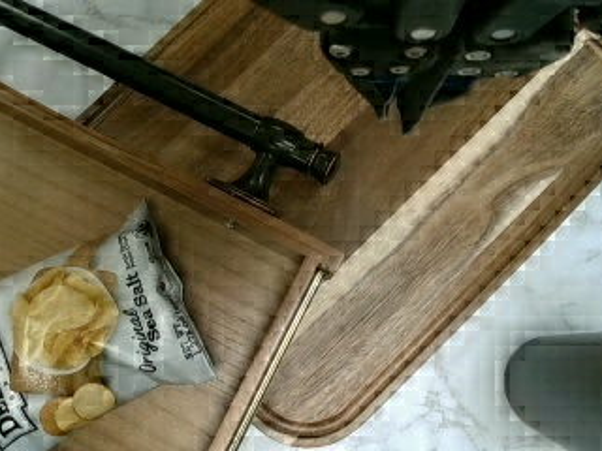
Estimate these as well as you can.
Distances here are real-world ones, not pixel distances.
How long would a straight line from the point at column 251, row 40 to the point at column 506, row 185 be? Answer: 226 mm
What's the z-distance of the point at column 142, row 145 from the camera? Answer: 444 mm
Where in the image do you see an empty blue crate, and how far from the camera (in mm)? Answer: I don't see an empty blue crate.
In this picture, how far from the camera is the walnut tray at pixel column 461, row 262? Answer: 431 mm
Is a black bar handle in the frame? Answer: yep
